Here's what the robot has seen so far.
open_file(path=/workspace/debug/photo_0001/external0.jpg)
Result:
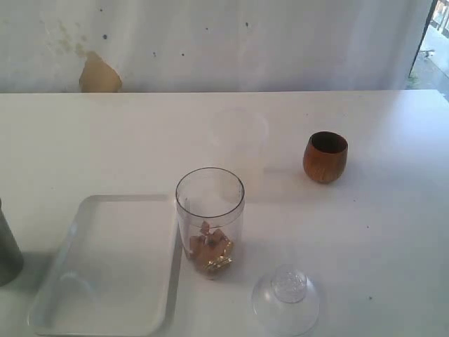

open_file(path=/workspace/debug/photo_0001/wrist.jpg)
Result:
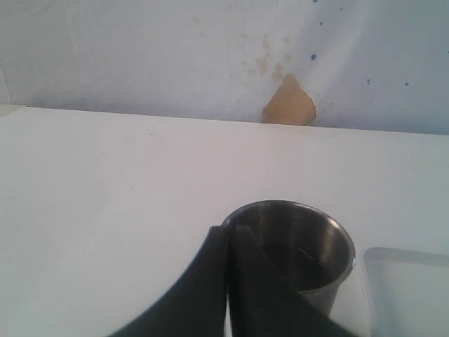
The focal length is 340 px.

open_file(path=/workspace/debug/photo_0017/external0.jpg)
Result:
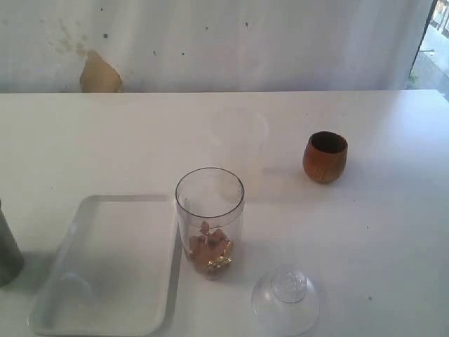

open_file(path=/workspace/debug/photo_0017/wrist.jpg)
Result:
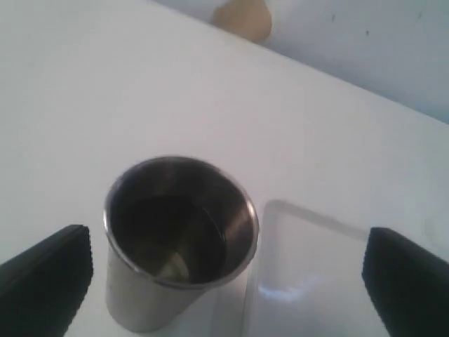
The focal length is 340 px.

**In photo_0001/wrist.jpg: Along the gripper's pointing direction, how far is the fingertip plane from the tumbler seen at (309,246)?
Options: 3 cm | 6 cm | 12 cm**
12 cm

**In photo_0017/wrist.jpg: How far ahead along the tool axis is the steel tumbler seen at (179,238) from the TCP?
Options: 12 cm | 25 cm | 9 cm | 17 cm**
12 cm

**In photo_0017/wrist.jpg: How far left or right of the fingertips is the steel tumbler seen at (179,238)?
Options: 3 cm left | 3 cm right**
3 cm left

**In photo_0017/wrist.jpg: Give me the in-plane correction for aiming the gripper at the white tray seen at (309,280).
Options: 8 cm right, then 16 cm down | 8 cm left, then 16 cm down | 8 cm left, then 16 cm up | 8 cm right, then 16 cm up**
8 cm right, then 16 cm down

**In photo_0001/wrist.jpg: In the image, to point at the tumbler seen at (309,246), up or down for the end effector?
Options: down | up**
down

